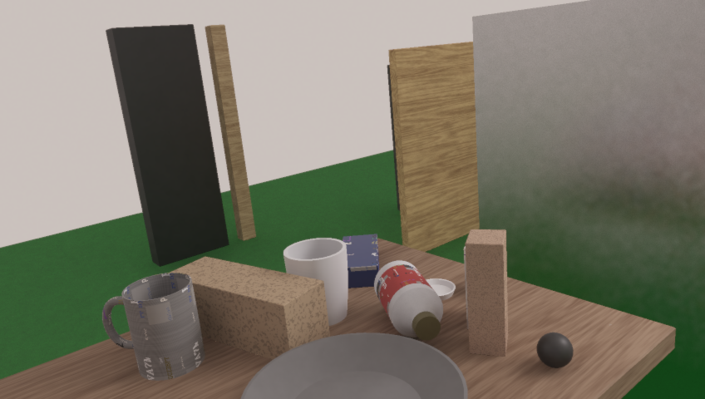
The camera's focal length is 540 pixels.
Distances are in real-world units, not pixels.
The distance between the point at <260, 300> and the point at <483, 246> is 258 mm.
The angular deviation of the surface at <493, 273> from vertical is 0 degrees.
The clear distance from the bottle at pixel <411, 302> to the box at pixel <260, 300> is 72 mm.
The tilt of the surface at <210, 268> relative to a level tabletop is 0 degrees.
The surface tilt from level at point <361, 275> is 90 degrees.
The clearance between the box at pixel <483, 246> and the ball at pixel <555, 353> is 33 mm.
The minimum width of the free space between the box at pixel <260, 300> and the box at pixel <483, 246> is 173 mm.
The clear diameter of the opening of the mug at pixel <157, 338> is 75 mm.
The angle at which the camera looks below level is 15 degrees.
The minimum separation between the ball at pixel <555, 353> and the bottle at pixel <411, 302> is 104 mm.
